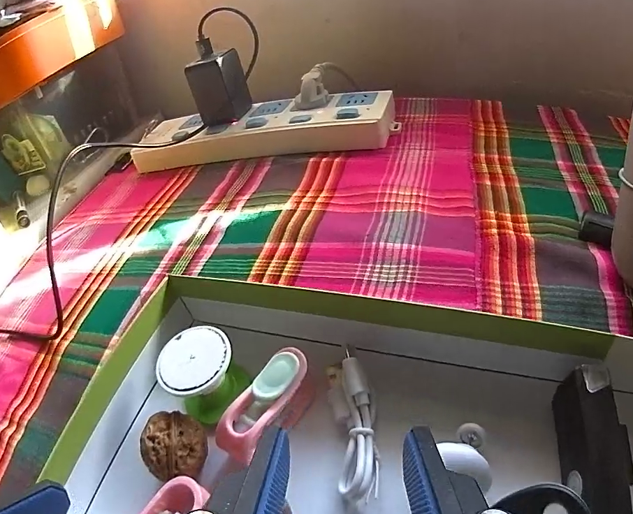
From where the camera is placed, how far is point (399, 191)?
0.28 metres

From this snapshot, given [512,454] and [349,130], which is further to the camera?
[349,130]

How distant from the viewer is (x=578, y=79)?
36.7 centimetres

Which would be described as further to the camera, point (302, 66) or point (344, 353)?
point (302, 66)

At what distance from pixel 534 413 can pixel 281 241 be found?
17.6 cm

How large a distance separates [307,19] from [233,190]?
25.3cm

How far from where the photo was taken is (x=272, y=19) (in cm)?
45.6

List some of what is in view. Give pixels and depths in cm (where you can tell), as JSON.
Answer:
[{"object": "black block", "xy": [590, 443], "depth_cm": 10.8}, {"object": "white cable", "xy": [360, 457]}]

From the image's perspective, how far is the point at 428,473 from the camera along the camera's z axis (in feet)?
0.28

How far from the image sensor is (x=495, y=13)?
0.37 meters

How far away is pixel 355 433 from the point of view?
15.5 centimetres

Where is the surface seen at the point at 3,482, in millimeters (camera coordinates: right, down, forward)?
(-185, 118, 173)

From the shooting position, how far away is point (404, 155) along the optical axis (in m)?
0.33

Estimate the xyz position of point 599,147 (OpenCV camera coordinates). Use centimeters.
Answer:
(23.2, -10.3, 29.9)

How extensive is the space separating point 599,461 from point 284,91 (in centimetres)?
50.3

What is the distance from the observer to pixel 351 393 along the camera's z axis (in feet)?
0.55

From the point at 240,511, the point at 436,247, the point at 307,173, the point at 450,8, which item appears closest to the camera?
the point at 240,511

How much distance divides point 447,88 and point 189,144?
0.28 m
